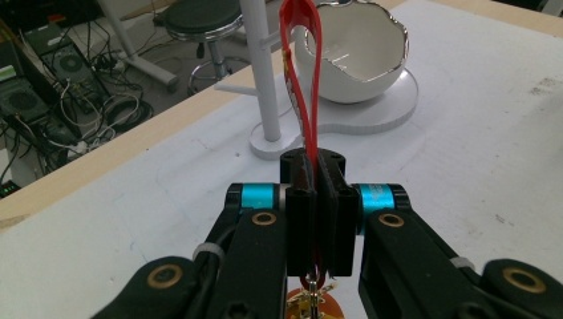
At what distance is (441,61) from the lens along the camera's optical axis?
0.44 metres

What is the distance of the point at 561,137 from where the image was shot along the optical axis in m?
0.33

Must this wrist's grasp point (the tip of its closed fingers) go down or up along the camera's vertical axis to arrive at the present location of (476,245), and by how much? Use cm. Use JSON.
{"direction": "down", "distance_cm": 7.1}

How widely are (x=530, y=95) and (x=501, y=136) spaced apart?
98 millimetres

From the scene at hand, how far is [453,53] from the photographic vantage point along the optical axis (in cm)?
45.1

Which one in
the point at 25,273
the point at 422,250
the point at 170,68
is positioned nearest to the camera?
the point at 422,250

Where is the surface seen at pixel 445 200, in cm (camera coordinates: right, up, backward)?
(16.7, -4.1, -29.3)

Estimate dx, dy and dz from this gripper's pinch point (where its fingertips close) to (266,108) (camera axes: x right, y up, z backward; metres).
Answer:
(-0.026, 0.063, -0.198)

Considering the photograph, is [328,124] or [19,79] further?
[19,79]

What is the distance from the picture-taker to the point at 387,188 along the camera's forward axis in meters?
0.09

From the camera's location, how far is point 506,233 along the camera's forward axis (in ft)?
0.87

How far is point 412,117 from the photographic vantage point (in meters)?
0.37

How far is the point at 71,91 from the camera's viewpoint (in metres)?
1.38

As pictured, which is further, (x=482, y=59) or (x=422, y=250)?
(x=482, y=59)

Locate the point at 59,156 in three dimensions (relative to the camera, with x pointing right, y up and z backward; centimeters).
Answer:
(-99.0, 1.6, -127.0)

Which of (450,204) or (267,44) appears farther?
(450,204)

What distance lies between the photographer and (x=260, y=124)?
1.202 feet

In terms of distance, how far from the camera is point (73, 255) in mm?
289

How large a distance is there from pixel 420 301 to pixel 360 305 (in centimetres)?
21.7

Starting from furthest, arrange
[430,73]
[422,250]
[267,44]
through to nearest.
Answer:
[430,73] > [267,44] > [422,250]

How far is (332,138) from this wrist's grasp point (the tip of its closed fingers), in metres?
0.25

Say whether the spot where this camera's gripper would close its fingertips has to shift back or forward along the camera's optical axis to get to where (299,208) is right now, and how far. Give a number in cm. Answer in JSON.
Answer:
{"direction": "back", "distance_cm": 3.2}

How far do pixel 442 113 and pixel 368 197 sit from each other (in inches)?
13.64

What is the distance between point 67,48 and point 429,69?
4.993 feet

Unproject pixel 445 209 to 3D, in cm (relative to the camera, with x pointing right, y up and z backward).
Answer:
(16.4, -5.0, -28.7)

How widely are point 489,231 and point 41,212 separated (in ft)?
1.55

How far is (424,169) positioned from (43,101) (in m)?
1.49
